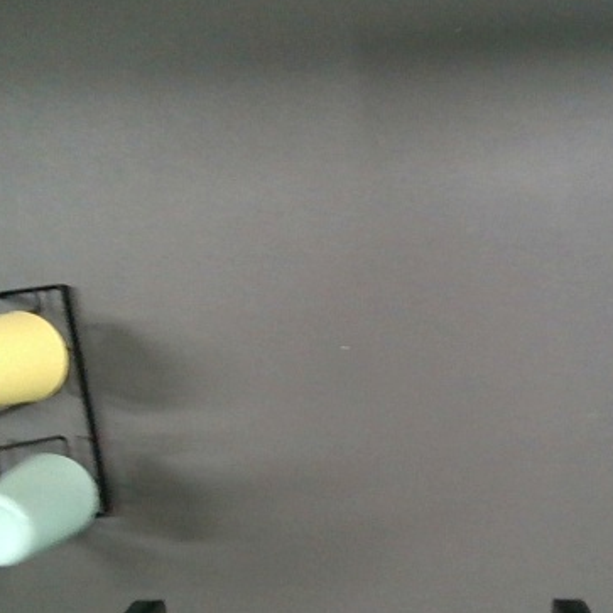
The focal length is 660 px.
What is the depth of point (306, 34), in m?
0.55
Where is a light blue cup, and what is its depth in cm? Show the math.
Location: (44, 500)
Edge pixels: (5, 473), (48, 548)
Size in pixels = √((48 - 5)² + (548 - 473)²) = 86 px
Physical size ≈ 6.9 cm
Depth = focal length · physical size / size in pixels = 660 · 6.9 / 86 = 53.0 cm
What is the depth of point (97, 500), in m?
0.64
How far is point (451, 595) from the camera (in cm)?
64.2
